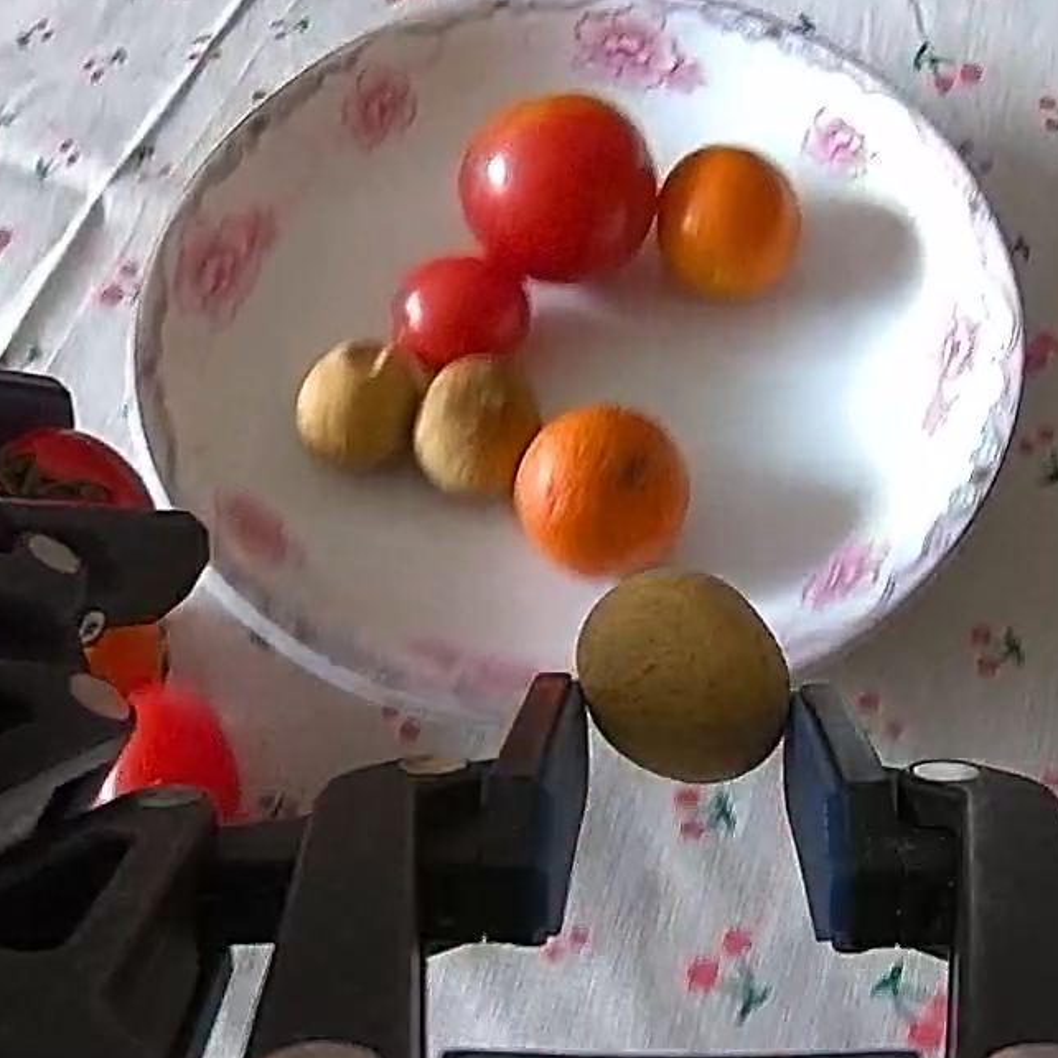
- If the red tomato at <556, 177> and the pale tan round fruit at <684, 676> were slid sideways until both sat on one line of sight from the camera, which would block the view of the other, the red tomato at <556, 177> or the pale tan round fruit at <684, 676>?
- the pale tan round fruit
- Tearing strips off a print of this image starting at its bottom, which of the red tomato at <556, 177> or the pale tan round fruit at <684, 676> is torn away first?
- the pale tan round fruit
- If the camera were focused on the red tomato at <556, 177>, would switching to the pale tan round fruit at <684, 676> mean focusing nearer?
- yes
